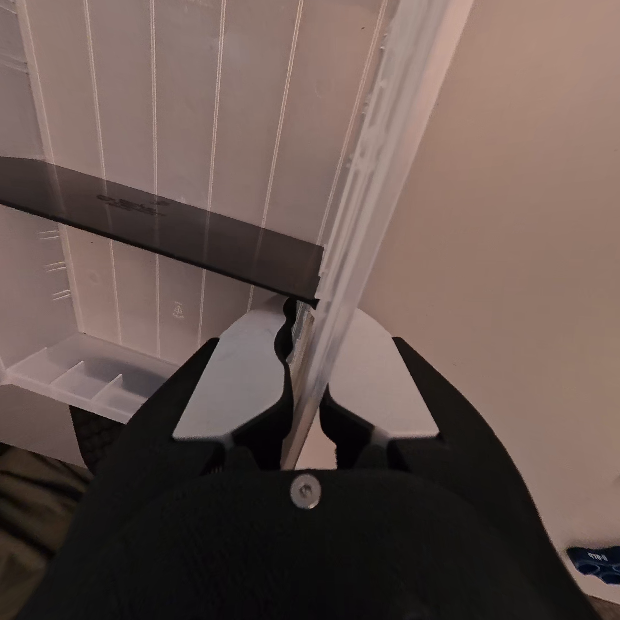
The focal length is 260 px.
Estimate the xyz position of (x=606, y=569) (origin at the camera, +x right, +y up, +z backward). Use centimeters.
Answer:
(29.6, -25.8, -25.9)

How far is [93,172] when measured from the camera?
0.159 metres

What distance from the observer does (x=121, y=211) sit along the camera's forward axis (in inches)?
4.67

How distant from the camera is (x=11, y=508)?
13.30 inches

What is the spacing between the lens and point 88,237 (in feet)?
0.587

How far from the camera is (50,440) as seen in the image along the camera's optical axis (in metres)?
0.314

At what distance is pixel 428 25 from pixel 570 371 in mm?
200

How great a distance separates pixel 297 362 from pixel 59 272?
0.201 m

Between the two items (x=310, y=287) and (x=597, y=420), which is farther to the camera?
(x=597, y=420)

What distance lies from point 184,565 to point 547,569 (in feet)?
0.197

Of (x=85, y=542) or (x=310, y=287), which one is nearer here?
(x=85, y=542)

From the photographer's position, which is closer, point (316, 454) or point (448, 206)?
point (448, 206)

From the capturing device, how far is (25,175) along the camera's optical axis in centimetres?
12.7

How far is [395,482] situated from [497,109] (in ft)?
0.502

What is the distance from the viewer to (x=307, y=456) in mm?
240

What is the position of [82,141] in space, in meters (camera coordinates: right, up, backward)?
(-0.133, 0.099, -0.153)

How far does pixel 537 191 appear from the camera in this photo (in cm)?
12.5

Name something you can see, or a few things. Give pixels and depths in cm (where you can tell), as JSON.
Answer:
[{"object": "clear bin", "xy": [365, 208]}, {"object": "black divider", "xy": [188, 231], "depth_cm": 11.7}]
